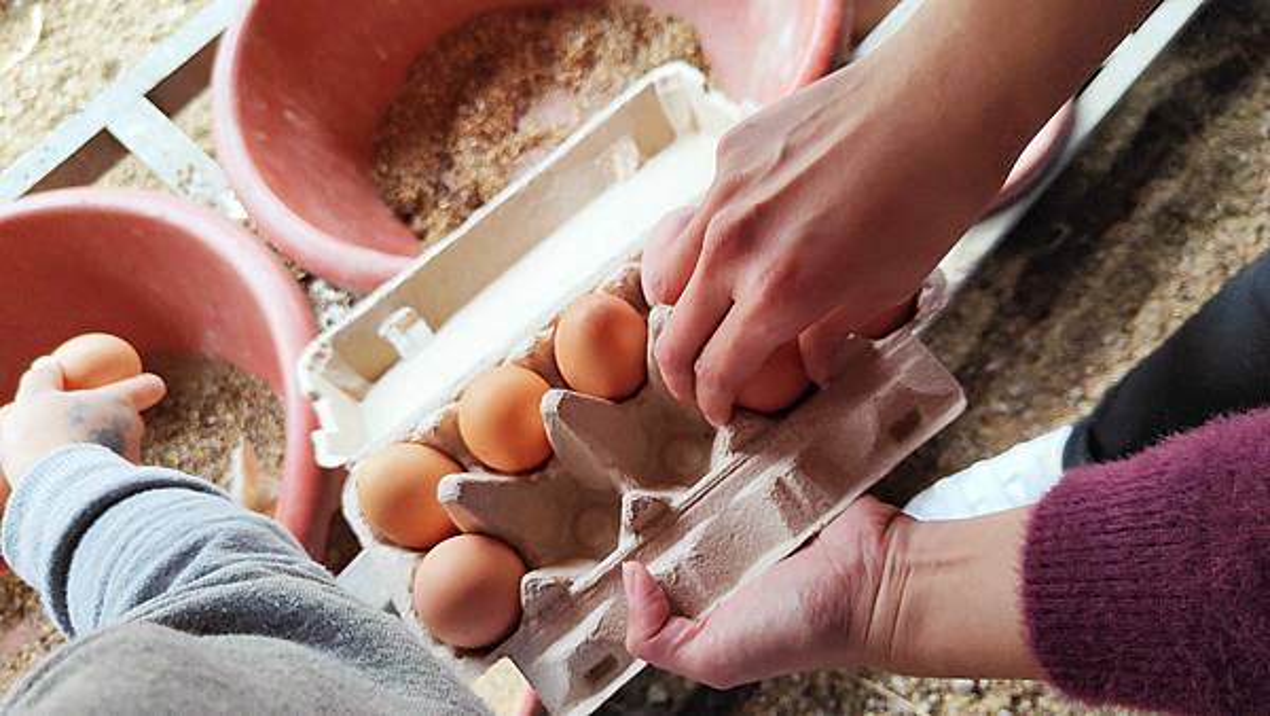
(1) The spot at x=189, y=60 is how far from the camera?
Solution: 939 mm.
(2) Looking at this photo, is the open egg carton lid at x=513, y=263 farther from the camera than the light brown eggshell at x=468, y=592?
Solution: Yes.
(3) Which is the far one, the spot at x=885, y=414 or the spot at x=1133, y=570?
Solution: The spot at x=885, y=414.
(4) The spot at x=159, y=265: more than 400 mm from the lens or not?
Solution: Yes.
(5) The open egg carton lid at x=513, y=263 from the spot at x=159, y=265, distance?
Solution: 179 mm.
